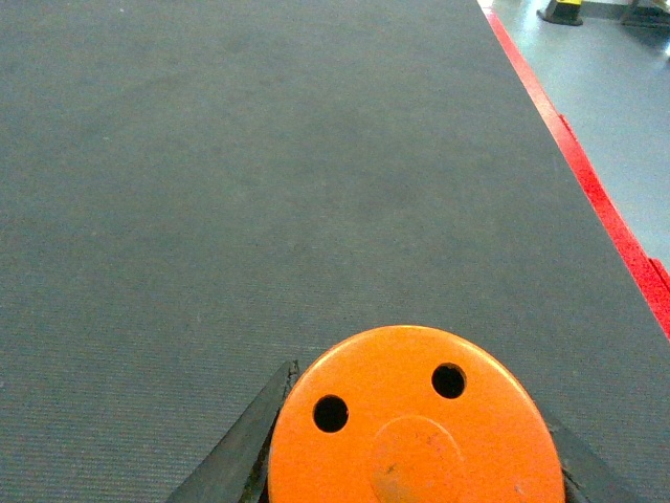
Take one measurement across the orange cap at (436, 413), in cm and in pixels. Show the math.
Actual size: about 4.3 cm
Edge pixels: (280, 413), (539, 413)
Size in the image = 539 - 280 = 259 px
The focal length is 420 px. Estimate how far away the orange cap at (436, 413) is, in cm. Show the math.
Distance from the camera = focal length * actual size / size in the image = 420 * 4.3 / 259 = 7.0 cm
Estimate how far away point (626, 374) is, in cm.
28.8
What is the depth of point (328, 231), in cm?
36.1
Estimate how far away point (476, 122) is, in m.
0.52
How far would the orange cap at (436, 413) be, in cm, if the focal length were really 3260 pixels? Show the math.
Distance from the camera = focal length * actual size / size in the image = 3260 * 4.3 / 259 = 54.1 cm
